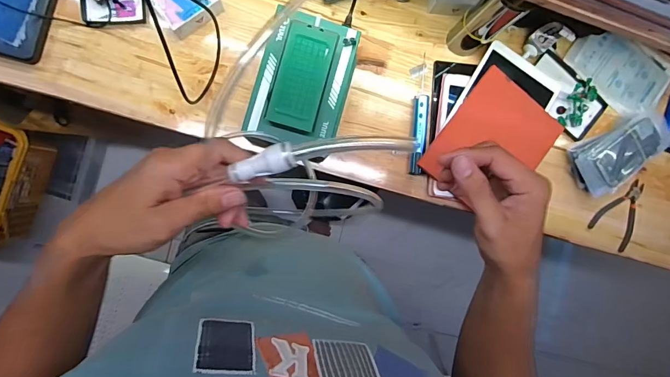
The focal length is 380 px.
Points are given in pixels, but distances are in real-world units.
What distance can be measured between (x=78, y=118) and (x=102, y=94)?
1.466 feet

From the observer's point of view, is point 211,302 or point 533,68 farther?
point 533,68

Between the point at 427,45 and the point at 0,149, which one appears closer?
the point at 427,45

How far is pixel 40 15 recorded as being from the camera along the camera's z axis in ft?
2.132

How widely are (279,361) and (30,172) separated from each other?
3.757 ft

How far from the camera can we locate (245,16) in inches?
27.90

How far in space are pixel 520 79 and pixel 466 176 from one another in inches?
21.61

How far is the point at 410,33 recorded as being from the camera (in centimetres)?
74.1

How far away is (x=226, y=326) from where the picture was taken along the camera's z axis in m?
0.272

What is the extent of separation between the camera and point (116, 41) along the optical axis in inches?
27.20

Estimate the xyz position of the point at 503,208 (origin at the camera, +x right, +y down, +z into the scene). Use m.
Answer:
(0.138, 0.016, 0.307)

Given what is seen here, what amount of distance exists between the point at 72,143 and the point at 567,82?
1.303m

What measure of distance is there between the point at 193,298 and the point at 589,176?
0.745 meters

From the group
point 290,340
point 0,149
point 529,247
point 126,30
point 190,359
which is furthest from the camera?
point 0,149

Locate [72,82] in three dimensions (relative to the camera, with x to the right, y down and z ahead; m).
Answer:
(-0.462, -0.187, 0.670)

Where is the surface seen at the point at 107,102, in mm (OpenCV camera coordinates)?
(-402, -152, 672)

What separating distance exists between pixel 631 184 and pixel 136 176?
900 millimetres

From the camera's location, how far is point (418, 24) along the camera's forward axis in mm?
742

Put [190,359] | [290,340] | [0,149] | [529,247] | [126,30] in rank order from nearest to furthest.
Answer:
[190,359] < [290,340] < [529,247] < [126,30] < [0,149]

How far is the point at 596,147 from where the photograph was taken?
28.40 inches

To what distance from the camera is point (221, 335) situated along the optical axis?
26.2 cm

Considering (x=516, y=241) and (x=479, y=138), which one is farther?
(x=479, y=138)

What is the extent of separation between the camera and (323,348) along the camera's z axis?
0.925ft
